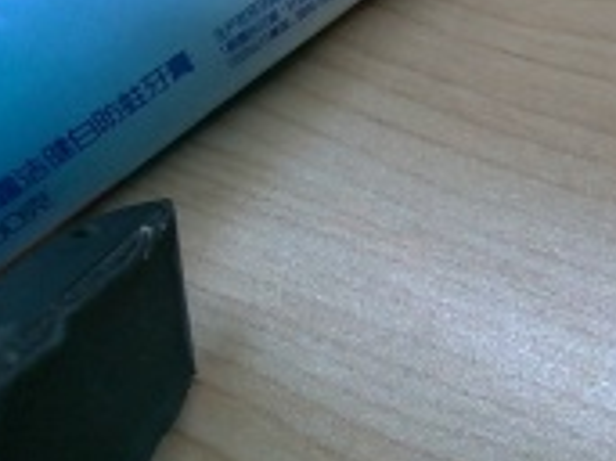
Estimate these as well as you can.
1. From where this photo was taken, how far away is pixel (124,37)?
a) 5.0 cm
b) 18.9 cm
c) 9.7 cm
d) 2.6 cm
c) 9.7 cm
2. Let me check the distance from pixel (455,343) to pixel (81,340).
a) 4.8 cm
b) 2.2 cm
a) 4.8 cm
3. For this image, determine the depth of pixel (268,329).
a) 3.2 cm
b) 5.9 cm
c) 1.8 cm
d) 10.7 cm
d) 10.7 cm
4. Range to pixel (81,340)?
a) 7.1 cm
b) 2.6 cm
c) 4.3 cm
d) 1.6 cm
a) 7.1 cm
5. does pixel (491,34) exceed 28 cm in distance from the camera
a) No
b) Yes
a) No
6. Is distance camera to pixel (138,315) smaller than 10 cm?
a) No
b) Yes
b) Yes
